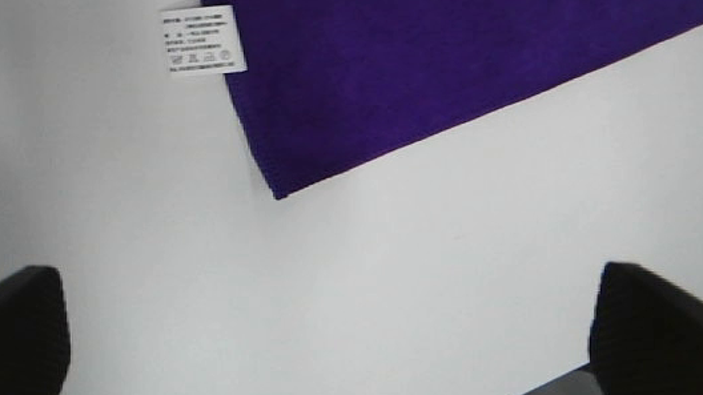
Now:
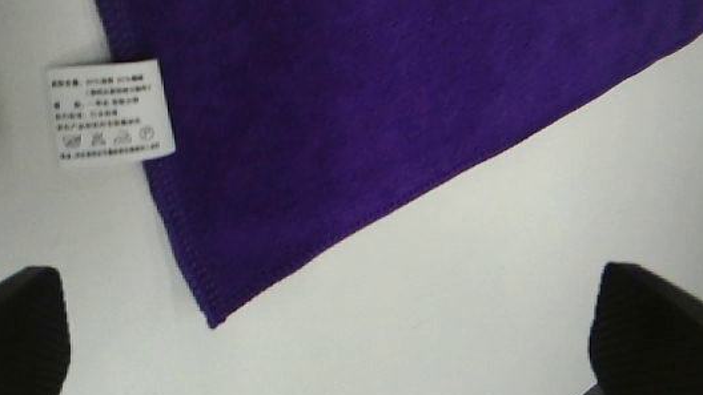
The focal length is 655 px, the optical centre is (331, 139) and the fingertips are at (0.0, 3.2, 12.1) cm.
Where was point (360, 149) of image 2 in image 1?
[395, 84]
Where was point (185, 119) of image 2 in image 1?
[254, 50]
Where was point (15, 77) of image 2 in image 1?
[139, 16]
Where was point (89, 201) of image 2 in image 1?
[189, 101]
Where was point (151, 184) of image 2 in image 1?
[230, 90]
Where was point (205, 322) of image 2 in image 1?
[272, 196]
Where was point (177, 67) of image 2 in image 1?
[246, 10]
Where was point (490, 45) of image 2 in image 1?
[511, 7]
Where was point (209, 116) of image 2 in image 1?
[272, 49]
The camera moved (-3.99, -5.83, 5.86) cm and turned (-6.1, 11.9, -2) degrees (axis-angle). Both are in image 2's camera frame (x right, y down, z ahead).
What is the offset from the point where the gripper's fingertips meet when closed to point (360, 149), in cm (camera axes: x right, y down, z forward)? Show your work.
Same point in image 1: (395, 84)
Lens distortion: small
Without the rotation = (395, 84) rotated by (6.1, -11.9, 2) degrees = (261, 12)
Shift in y = 12 − 149 = -137 px
Pixels from centre = 12 − 139 = -127 px
Depth = (focal length × move down − pixels from centre × move ahead) ÷ shift = (655 × (-5.83) − (-127) × 5.86) ÷ (-137) = (-3818.65 − (-744.22)) ÷ (-137) = -3074.43 ÷ (-137) = 22.4 cm
Right of the camera = (x − centre x) × depth ÷ focal length = (360 − 331) × 22.4 ÷ 655 = 1.0 cm
Down from the camera = (y − centre y) × depth ÷ focal length = (149 − 139) × 22.4 ÷ 655 = 0.3 cm
From the fingertips = (right, down, depth) − fingertips = (1.0, 0.3, 22.4) − (0.0, 3.2, 12.1) = (1.0, -2.9, 10.3) cm
If I closed now, would that point be between the fingertips? no
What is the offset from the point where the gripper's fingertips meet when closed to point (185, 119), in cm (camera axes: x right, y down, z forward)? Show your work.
Same point in image 1: (254, 50)
Lens distortion: small
Without the rotation = (254, 50) rotated by (6.1, -11.9, 2) degrees = (112, -34)
Shift in y = -34 − 119 = -153 px
Pixels from centre = -34 − 139 = -173 px
Depth = (focal length × move down − pixels from centre × move ahead) ÷ shift = (655 × (-5.83) − (-173) × 5.86) ÷ (-153) = (-3818.65 − (-1013.78)) ÷ (-153) = -2804.87 ÷ (-153) = 18.3 cm
Right of the camera = (x − centre x) × depth ÷ focal length = (185 − 331) × 18.3 ÷ 655 = -4.1 cm
Down from the camera = (y − centre y) × depth ÷ focal length = (119 − 139) × 18.3 ÷ 655 = -0.6 cm
From the fingertips = (right, down, depth) − fingertips = (-4.1, -0.6, 18.3) − (0.0, 3.2, 12.1) = (-4.1, -3.8, 6.2) cm
If I closed now, would that point be between the fingertips? no
